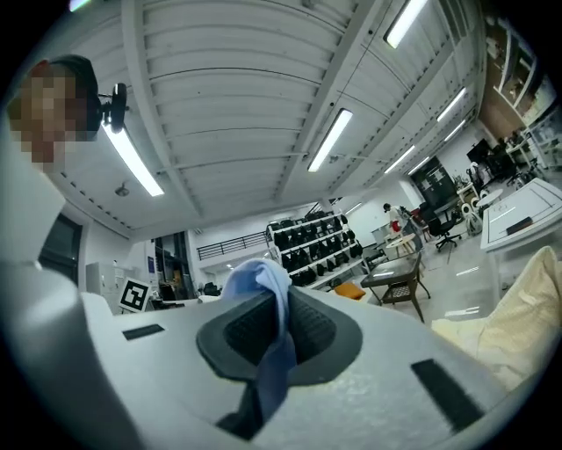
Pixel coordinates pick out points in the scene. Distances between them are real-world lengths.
What distance separates the point at 321,221 from the point at 212,108?
about 286 cm
In this picture, how far from the camera is the point at 199,171?
about 186 cm
Quick check: how far is the point at 258,124 from the point at 343,270?
about 308 cm
Depth estimate for the point at 321,221, please.
about 301 cm
Any idea how far the point at 199,171 is from the point at 265,196?
about 173 cm
Which of these two is further from the camera: the point at 212,108, the point at 343,270?
the point at 343,270
I need to know: is the point at 265,196 nearer the camera than the point at 306,253 is?
no
Give me the range from the camera to the point at 258,124.
about 155 cm
